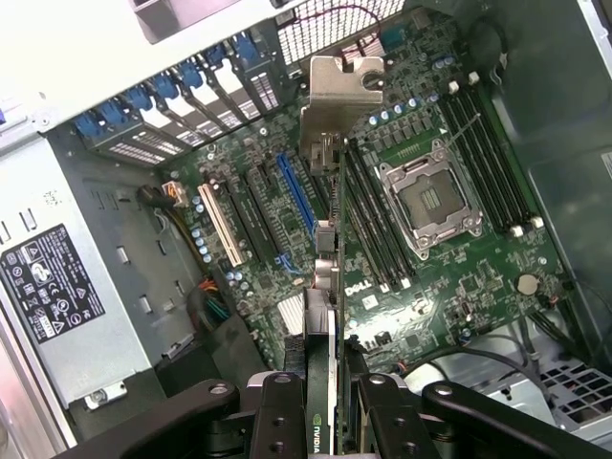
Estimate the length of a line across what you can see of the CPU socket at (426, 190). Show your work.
Real span ≈ 8.2 cm
Edge pixels: (413, 160), (448, 238)
Span in pixels = √((448 - 413)² + (238 - 160)²) = 85 px
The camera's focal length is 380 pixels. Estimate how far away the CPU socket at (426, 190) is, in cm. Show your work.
Depth = focal length × real span / span in pixels = 380 × 8.2 / 85 = 36.7 cm
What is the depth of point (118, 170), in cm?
30.8
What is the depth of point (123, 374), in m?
0.24
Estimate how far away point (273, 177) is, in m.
0.38
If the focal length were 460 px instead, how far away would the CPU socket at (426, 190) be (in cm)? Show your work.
Depth = focal length × real span / span in pixels = 460 × 8.2 / 85 = 44.4 cm
